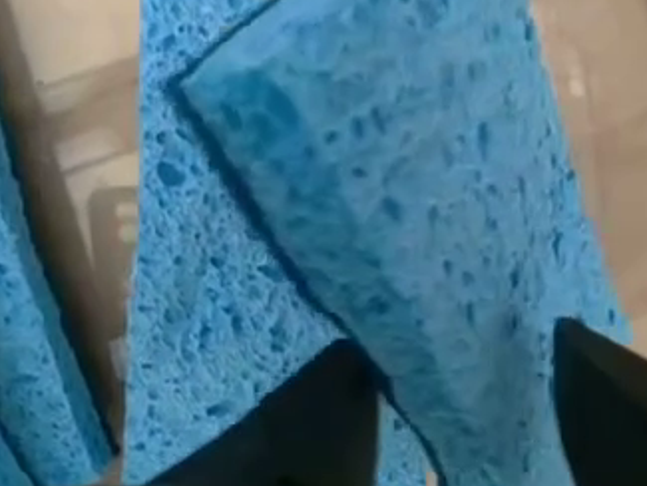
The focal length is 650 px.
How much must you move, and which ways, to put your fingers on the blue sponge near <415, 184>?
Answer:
Left: 0.8 centimeters, up: 3.1 centimeters and back: 0.9 centimeters
